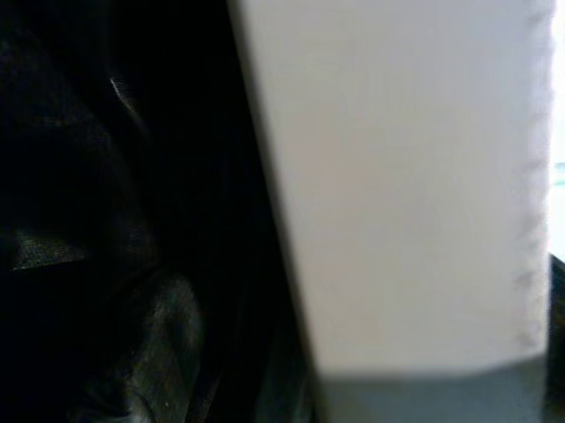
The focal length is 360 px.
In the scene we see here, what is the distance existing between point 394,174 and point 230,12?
0.104 feet

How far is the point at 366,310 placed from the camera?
54 mm

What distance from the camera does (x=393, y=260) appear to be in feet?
0.172

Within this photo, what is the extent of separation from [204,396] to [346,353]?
0.099ft

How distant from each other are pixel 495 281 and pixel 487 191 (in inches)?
0.53

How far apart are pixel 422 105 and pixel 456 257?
23mm

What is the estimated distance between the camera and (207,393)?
2.66 inches

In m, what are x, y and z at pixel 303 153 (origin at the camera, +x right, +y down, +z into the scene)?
(0.003, -0.007, 0.051)

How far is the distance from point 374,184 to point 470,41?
0.072 feet

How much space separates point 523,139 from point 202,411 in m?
0.069

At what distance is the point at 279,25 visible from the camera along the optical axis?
4.7 cm

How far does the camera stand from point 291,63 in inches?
1.93

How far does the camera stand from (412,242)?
5.2 centimetres

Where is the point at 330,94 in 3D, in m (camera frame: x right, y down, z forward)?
(0.007, -0.016, 0.050)

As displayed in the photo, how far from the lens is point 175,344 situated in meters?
0.064

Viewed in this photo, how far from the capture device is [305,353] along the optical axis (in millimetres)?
60

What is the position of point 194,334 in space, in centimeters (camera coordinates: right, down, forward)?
(-1.7, 2.5, 6.9)

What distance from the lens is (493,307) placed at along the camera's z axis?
53mm
